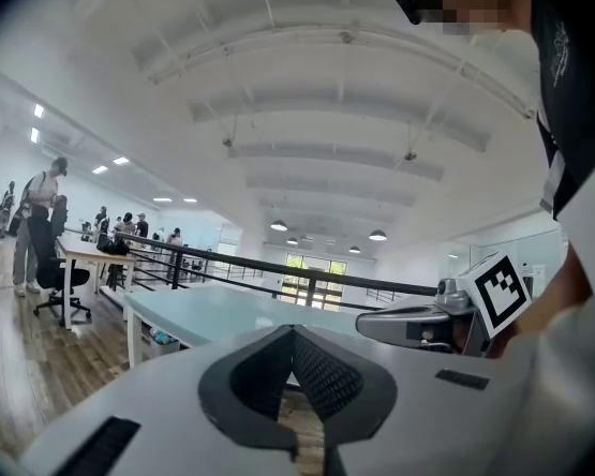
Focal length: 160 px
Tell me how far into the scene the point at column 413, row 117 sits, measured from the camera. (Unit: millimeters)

2044 mm

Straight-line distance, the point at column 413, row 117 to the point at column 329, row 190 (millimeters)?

2962 mm

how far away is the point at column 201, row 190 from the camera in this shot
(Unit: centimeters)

344.4 cm

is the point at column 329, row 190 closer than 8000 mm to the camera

Yep

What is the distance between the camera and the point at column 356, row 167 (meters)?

3.791 m

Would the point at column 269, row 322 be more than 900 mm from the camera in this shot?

Nope

